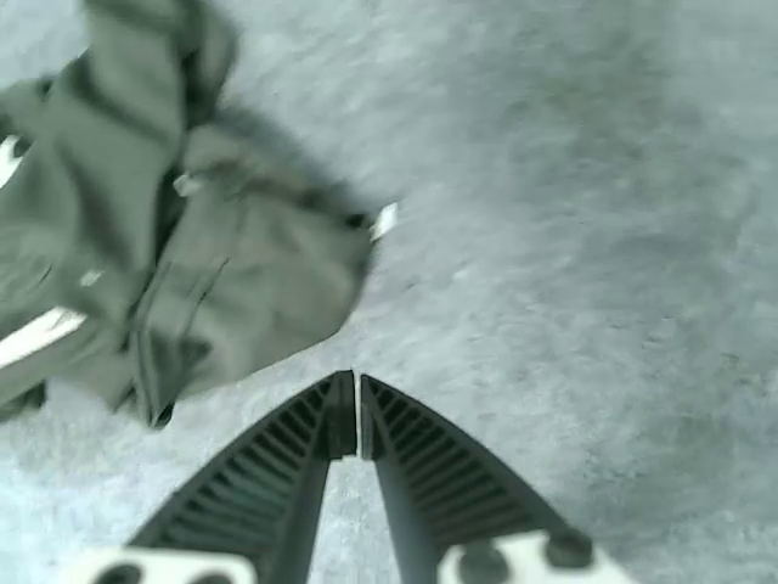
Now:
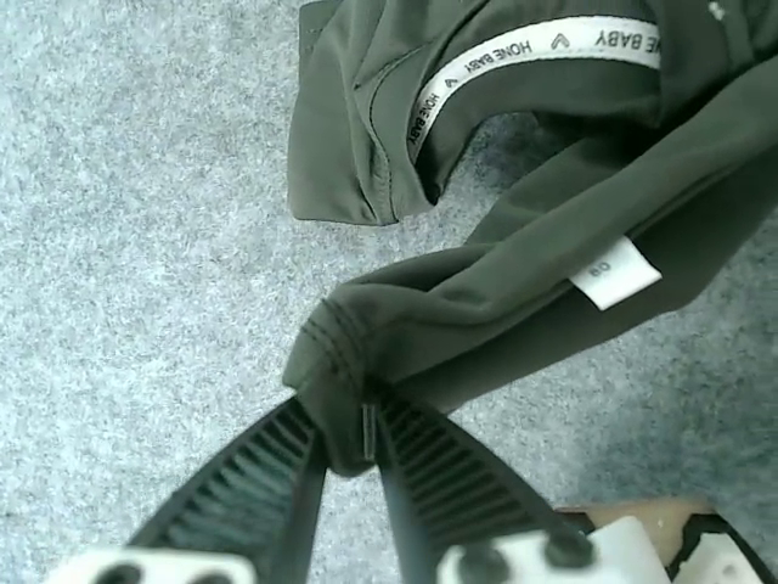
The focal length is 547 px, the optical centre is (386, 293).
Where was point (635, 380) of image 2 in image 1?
[553, 479]
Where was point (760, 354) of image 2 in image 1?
[655, 453]
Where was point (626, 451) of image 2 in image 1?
hidden
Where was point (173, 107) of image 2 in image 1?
hidden
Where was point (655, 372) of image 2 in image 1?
[570, 472]
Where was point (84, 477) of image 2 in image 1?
out of view
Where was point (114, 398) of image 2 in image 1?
[77, 516]
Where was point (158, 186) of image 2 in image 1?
hidden
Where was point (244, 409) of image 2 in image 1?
hidden
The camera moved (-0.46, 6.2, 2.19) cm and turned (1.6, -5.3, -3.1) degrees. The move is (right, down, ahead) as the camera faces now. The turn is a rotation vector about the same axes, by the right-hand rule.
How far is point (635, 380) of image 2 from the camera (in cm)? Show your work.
Same point in image 1: (553, 479)
Lens distortion: small
With the camera's turn undone = (553, 479) rotated by (-1.6, 5.3, 3.1) degrees = (601, 513)
Shift in y = 513 - 380 = 133 px
Pixels from centre = 513 - 293 = 220 px
Depth = (focal length * move down - pixels from centre * move ahead) / shift = (547 * 6.2 - 220 * 2.19) / 133 = (3391.4 - 481.8) / 133 = 2909.6 / 133 = 21.9 cm
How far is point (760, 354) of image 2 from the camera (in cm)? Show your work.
Same point in image 1: (655, 453)
Lens distortion: small
With the camera's turn undone = (655, 453) rotated by (-1.6, 5.3, 3.1) degrees = (714, 495)
Shift in y = 495 - 354 = 141 px
Pixels from centre = 495 - 293 = 202 px
Depth = (focal length * move down - pixels from centre * move ahead) / shift = (547 * 6.2 - 202 * 2.19) / 141 = (3391.4 - 442.38) / 141 = 2949.02 / 141 = 20.9 cm
